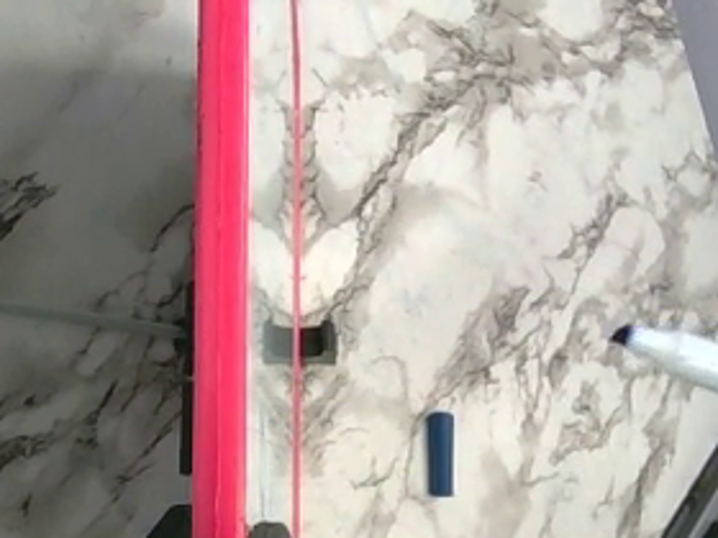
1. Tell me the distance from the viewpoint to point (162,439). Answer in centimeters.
Roughly 38.0 cm.
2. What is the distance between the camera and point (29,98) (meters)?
Roughly 0.361 m.
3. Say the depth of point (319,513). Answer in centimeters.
Roughly 43.5 cm.
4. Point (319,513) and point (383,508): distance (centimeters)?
Roughly 4.4 cm.
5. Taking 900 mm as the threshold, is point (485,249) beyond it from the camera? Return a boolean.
False
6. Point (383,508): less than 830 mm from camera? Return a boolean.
True
